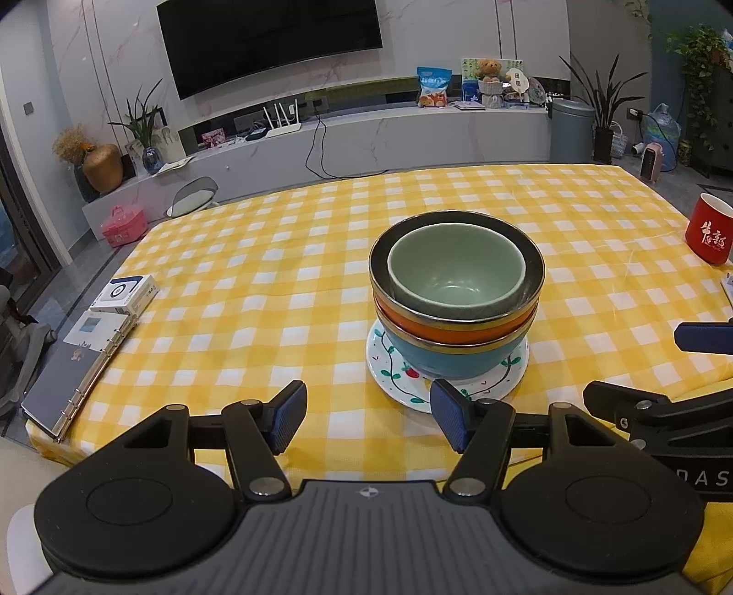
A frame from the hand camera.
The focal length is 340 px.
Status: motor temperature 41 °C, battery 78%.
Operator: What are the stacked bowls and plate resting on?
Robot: They are on a table covered with a cloth.
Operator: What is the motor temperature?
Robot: The motor temperature is 41 °C.
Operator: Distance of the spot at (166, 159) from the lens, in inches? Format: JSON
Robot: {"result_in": 67.0}
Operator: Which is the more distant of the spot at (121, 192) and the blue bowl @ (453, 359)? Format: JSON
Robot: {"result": "spot at (121, 192)"}
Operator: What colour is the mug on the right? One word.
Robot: Red
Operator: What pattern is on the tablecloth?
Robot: It has a checkered pattern.
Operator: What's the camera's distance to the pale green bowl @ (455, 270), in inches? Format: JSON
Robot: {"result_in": 9.9}
